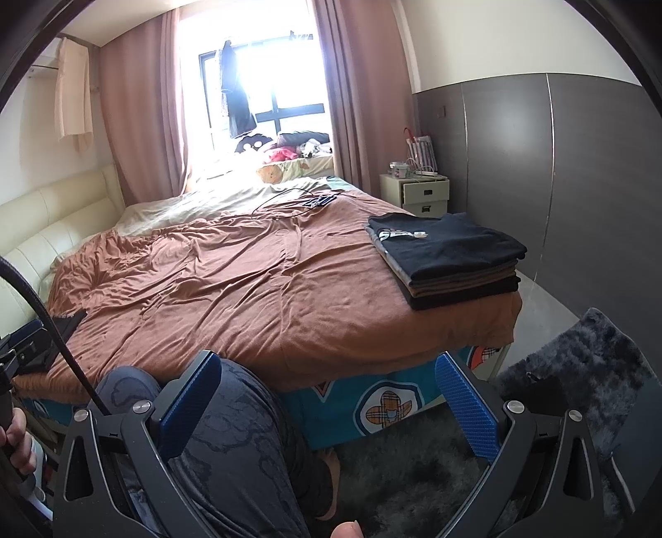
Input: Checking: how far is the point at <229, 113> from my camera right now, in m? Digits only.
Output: 1.547
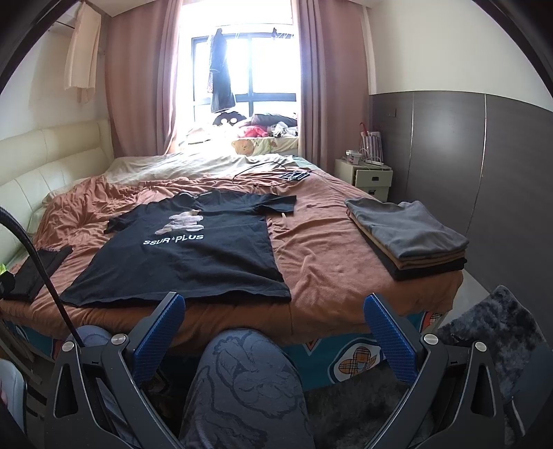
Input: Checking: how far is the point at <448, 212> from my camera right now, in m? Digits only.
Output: 1.185
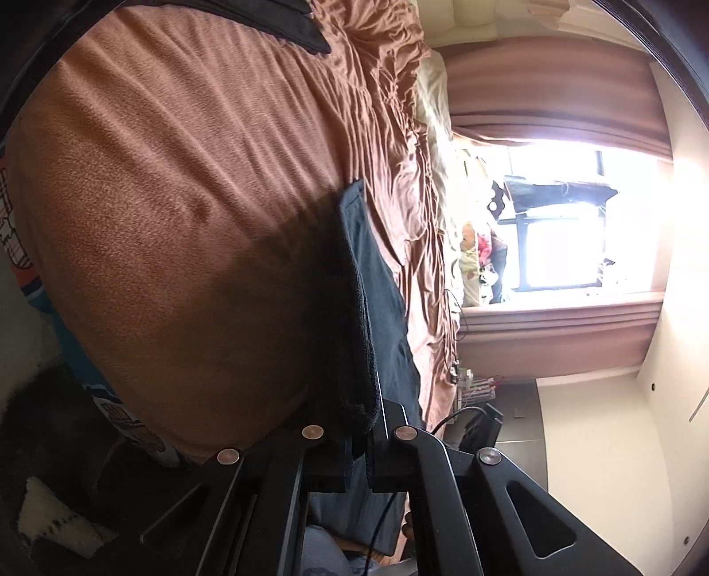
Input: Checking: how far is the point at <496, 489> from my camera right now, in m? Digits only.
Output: 0.049
